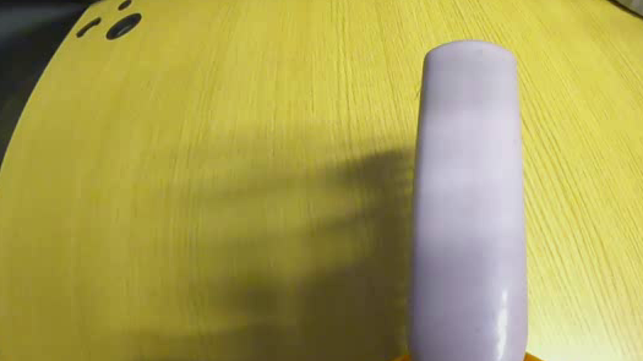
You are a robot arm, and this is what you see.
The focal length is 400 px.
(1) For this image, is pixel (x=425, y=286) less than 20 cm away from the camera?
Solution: Yes.
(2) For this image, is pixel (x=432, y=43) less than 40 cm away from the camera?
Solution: Yes.
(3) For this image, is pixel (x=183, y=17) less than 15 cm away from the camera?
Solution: No.
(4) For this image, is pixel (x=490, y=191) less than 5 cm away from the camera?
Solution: No.
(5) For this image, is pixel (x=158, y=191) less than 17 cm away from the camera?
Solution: No.
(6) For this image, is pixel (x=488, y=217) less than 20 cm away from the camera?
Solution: Yes.
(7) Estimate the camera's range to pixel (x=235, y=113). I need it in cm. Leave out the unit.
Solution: 28.9
